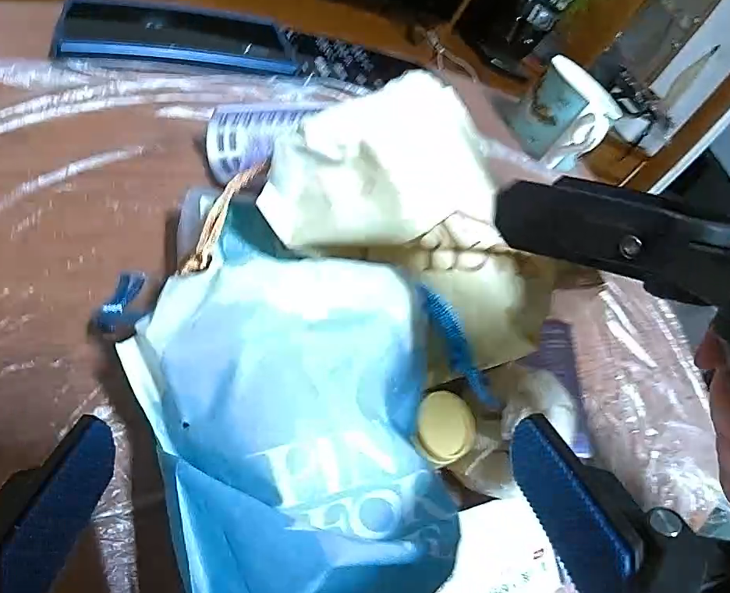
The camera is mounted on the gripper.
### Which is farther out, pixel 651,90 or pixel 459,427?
pixel 651,90

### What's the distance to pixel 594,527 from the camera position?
0.072 m

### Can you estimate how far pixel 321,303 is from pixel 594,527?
0.094 m

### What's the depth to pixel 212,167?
0.221 m

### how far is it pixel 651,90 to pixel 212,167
2.374 m

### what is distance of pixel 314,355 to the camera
0.127 m

